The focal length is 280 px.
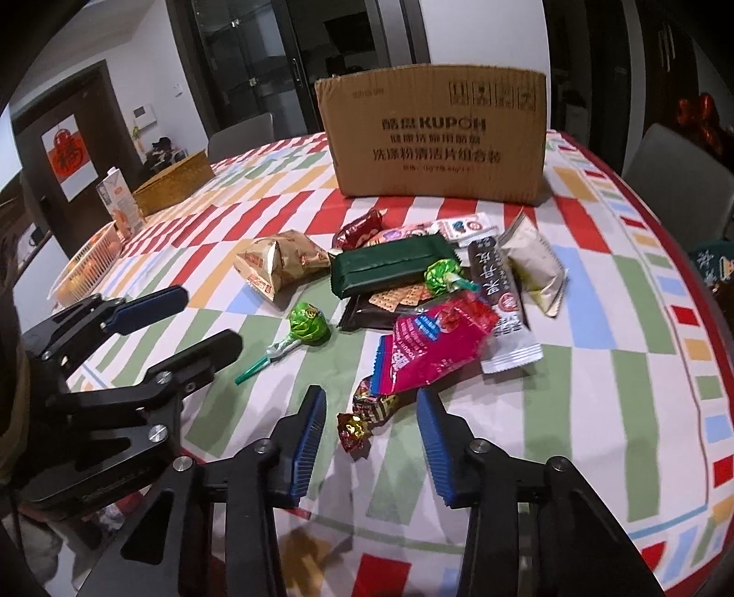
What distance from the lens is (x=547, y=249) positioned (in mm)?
162

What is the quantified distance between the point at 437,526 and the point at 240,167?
2.626 ft

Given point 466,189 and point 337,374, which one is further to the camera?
point 466,189

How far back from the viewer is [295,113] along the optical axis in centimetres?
231.3

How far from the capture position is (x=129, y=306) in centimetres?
11.9

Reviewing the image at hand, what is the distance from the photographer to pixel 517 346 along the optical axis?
131 millimetres

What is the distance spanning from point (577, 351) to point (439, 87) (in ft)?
0.806

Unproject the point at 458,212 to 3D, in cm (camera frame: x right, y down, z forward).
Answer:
(8.8, -10.5, 26.4)

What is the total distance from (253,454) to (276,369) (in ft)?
0.363

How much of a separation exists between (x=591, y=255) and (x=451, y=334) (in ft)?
0.615

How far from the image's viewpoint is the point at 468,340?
12.7cm

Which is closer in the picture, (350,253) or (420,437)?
(420,437)

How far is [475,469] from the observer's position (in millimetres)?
70

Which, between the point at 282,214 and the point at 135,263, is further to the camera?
the point at 135,263

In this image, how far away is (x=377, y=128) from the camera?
24.2 centimetres

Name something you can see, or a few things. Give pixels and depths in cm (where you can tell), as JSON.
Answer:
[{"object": "carton", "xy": [117, 197]}, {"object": "wicker box", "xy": [176, 180], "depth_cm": 52.4}, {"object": "dark green packet", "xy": [389, 267], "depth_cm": 18.6}, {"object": "cardboard box", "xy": [436, 138], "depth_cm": 23.4}, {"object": "small gold-and-red wrapped candy", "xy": [368, 413], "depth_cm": 13.5}, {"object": "pink packet", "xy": [436, 349], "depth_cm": 13.1}]

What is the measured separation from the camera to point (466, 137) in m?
0.222

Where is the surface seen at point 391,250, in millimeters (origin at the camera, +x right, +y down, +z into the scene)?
(14, -47, 199)
